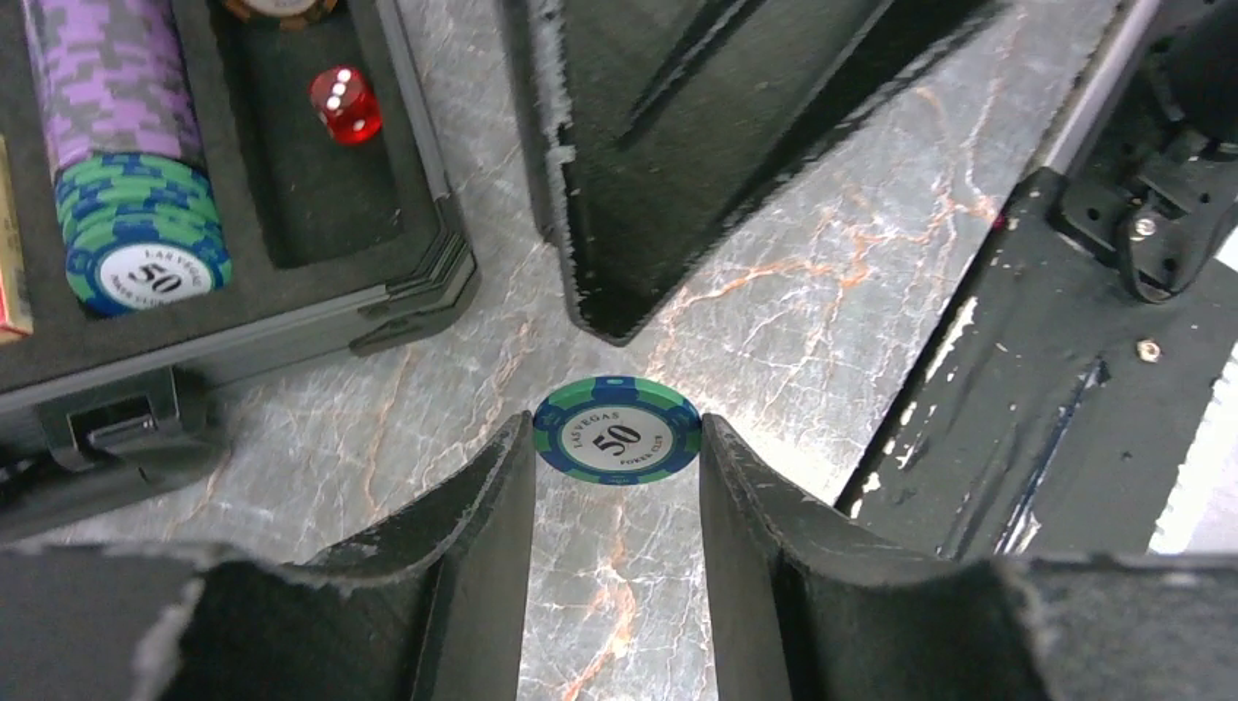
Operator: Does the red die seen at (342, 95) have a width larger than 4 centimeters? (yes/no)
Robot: no
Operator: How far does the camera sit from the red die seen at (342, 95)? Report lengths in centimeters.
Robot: 20.5 centimeters
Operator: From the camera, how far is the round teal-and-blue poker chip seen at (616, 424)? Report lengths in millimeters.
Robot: 143 millimeters
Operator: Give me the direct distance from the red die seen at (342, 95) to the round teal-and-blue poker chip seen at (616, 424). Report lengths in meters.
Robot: 0.149 meters
